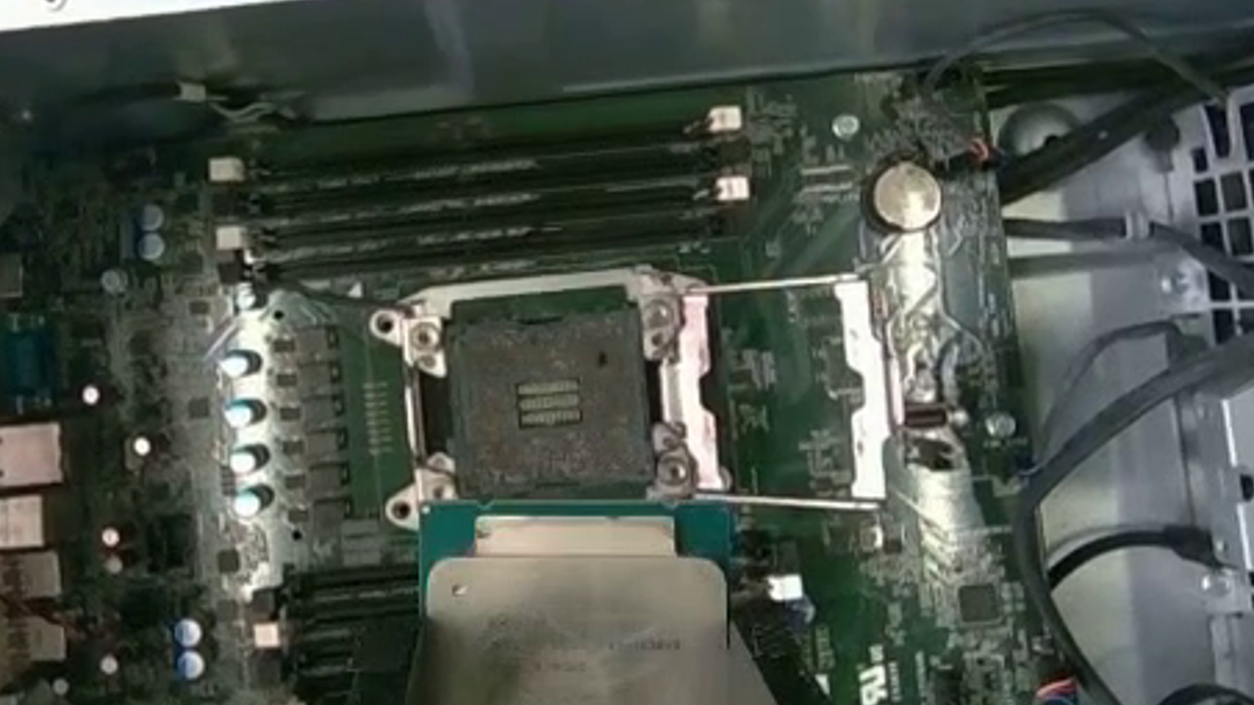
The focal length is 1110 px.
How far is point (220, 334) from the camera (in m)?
0.335
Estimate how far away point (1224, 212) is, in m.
0.324
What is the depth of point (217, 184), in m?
0.327
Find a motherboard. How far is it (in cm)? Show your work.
Position in the image: (292, 337)
Edge pixels: (1, 426), (1022, 426)
Size in pixels = 1022 - 1 = 1021 px
Physical size ≈ 29.7 cm
Distance = focal length × physical size / size in pixels = 1110 × 29.7 / 1021 = 32.3 cm
